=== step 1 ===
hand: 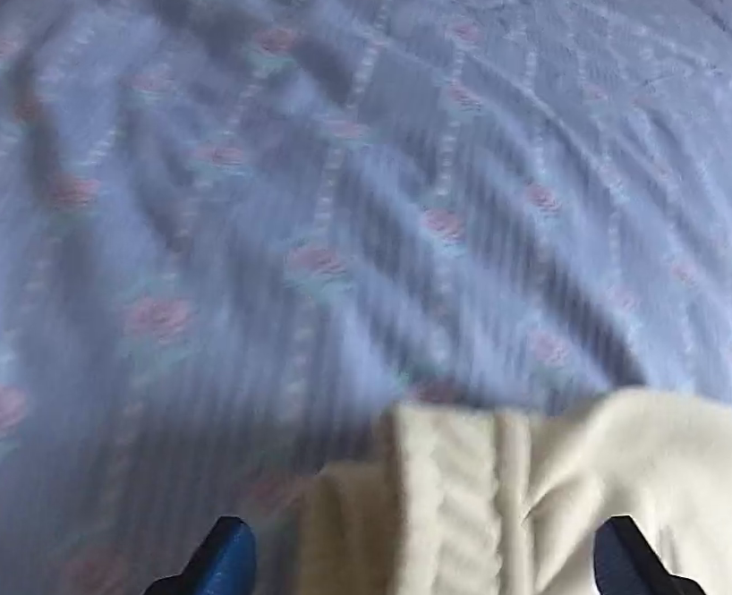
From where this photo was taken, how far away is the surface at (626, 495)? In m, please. 0.167
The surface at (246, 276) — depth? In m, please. 0.197
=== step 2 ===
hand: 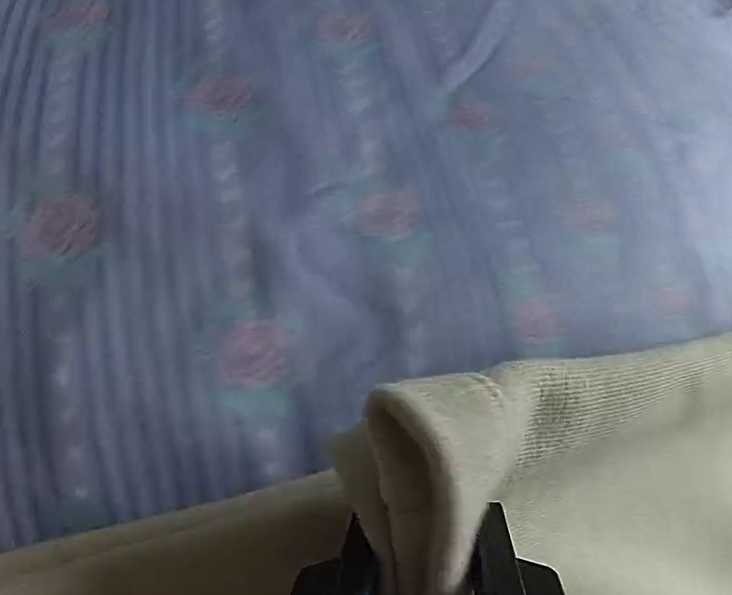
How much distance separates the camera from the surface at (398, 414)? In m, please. 0.107
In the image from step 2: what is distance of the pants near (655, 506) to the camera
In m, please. 0.158
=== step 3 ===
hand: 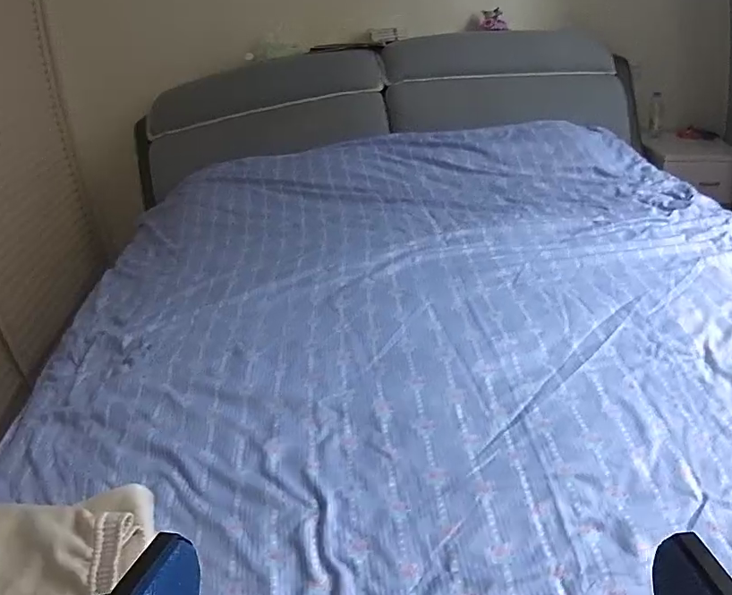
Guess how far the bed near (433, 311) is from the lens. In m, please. 0.936
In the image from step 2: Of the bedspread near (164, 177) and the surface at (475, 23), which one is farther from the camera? surface at (475, 23)
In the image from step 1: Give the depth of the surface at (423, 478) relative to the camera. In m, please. 0.132
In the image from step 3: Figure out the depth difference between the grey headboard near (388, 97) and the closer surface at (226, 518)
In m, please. 1.241
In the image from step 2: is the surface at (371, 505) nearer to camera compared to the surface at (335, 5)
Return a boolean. True
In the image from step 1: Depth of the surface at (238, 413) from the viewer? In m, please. 0.170
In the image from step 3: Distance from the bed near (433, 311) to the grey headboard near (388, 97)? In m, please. 1.184
